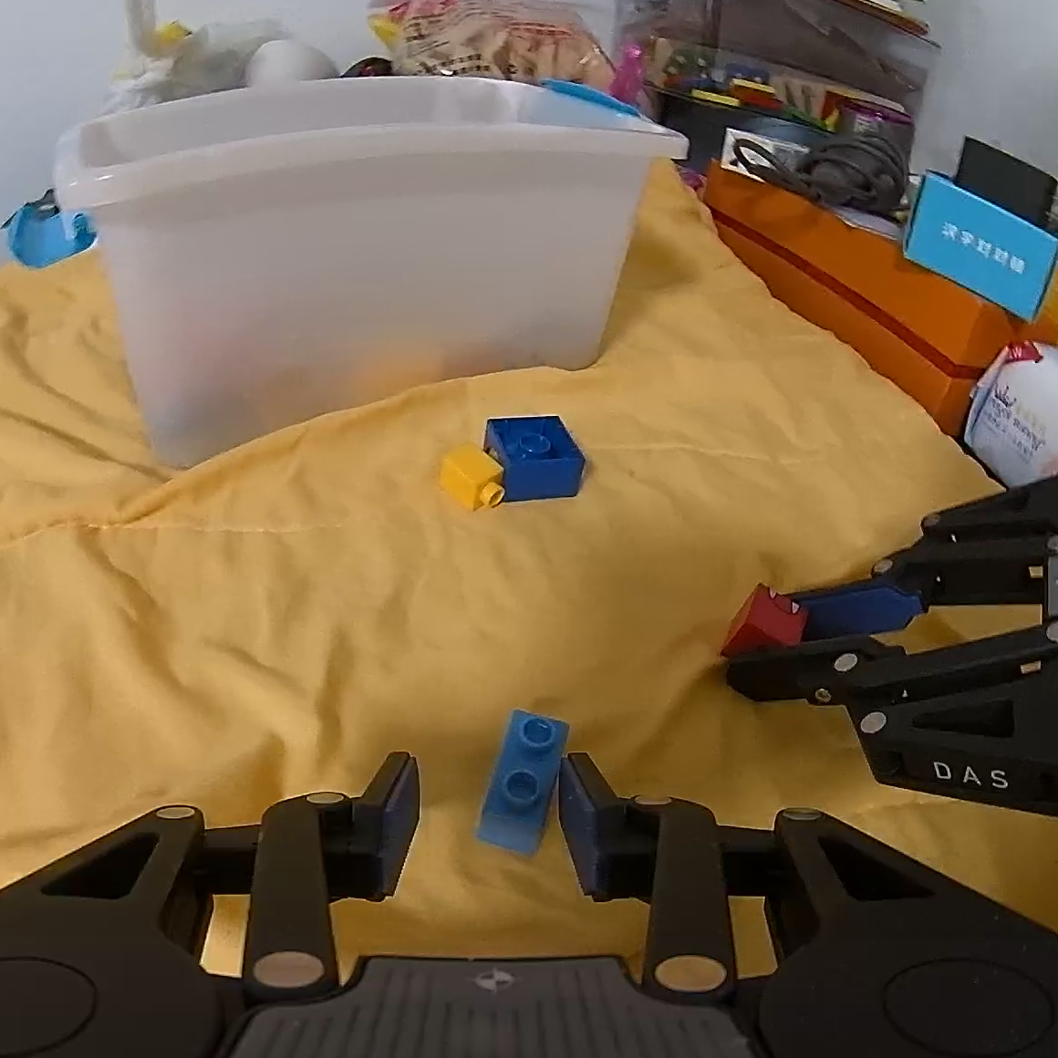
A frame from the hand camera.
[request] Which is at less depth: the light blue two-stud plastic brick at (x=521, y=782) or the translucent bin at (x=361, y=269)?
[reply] light blue two-stud plastic brick
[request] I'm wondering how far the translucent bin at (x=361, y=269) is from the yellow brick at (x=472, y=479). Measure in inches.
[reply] 3.7
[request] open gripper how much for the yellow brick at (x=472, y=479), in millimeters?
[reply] 25
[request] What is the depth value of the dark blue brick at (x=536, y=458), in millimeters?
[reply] 248
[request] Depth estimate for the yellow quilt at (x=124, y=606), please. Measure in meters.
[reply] 0.194
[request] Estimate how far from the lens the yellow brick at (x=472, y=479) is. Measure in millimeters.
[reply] 236
